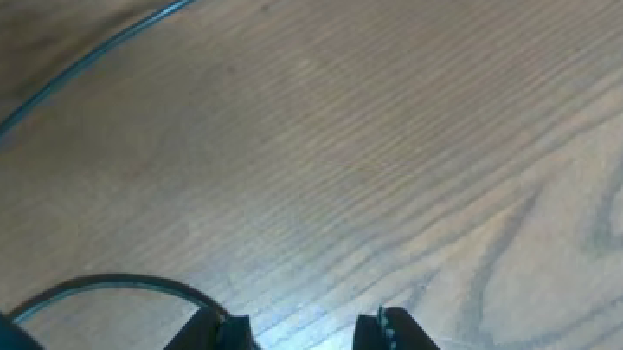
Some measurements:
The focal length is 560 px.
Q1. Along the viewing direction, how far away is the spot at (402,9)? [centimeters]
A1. The camera is 31.1 centimeters from the spot at (402,9).

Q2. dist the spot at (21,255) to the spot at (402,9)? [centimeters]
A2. Best guess: 23.0 centimeters.

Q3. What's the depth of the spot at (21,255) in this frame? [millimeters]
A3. It's 252 millimeters away.

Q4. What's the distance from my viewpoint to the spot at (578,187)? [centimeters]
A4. Around 32.0 centimeters.

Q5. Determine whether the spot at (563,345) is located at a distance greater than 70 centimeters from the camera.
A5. no

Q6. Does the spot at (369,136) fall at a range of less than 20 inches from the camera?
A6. yes

